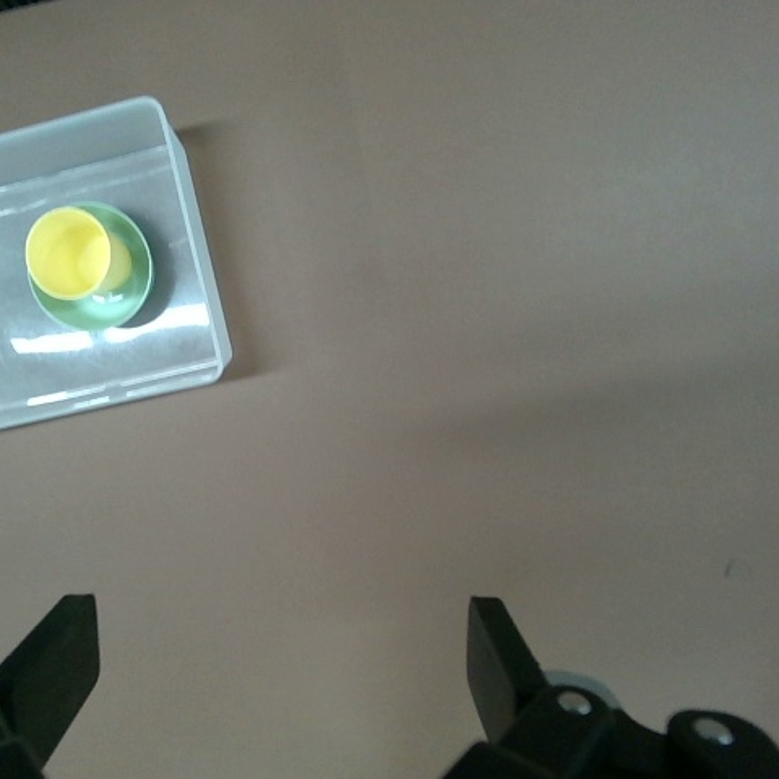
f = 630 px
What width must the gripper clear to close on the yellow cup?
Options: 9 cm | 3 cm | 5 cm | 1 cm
9 cm
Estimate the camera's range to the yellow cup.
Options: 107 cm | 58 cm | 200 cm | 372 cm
58 cm
